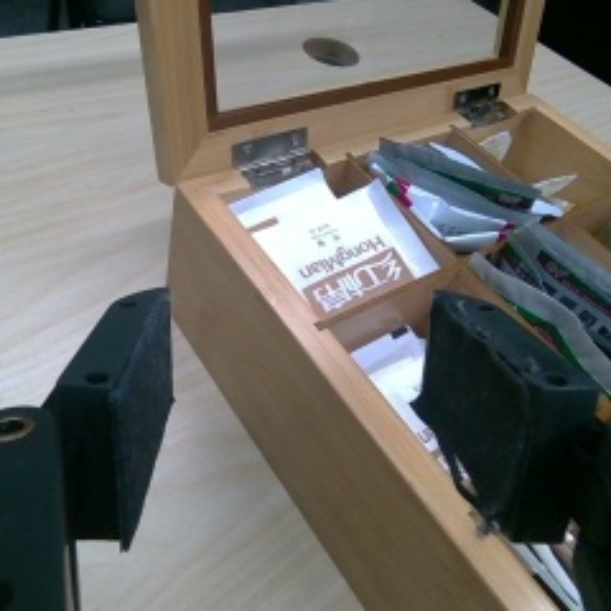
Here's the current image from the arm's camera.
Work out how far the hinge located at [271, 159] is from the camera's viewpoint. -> About 23.0 cm from the camera.
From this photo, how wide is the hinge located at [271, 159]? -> About 2.0 cm.
